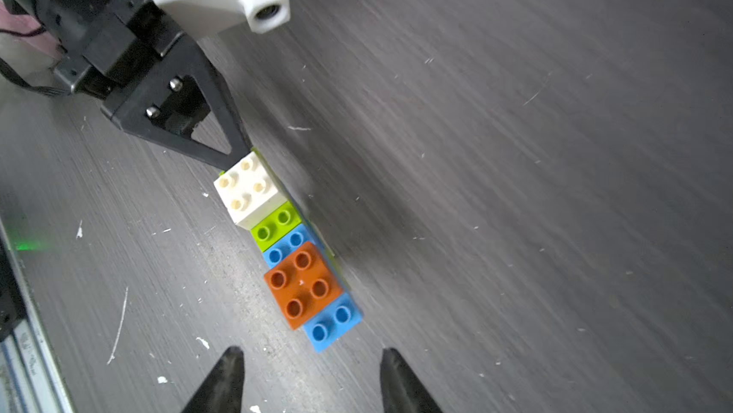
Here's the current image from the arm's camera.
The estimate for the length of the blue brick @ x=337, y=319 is 2.9 cm.
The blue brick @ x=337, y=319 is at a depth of 15.3 cm.
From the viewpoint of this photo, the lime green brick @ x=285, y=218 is 17.6 cm away.
